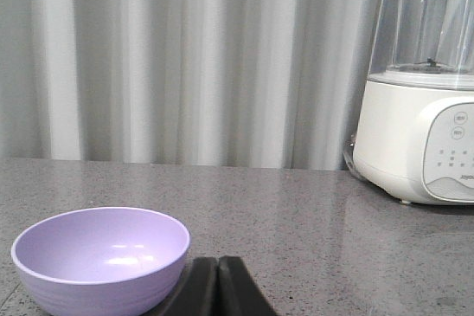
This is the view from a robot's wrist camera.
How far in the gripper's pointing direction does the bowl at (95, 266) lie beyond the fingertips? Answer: Estimated 23.2 cm.
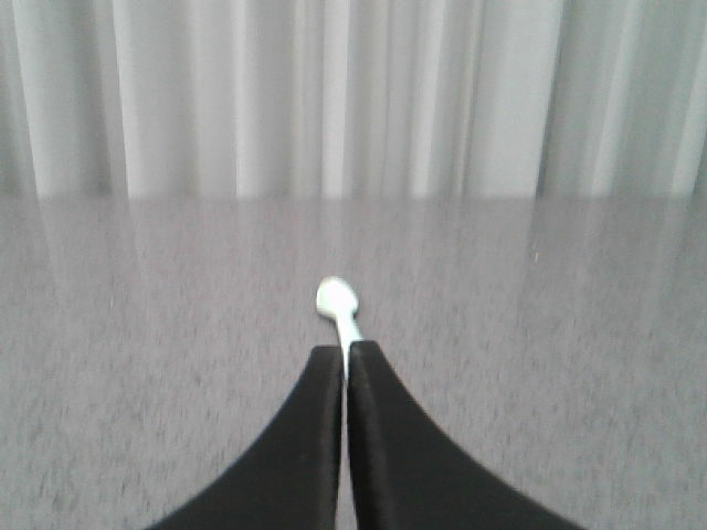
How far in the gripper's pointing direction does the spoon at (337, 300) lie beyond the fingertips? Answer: Estimated 28.4 cm.
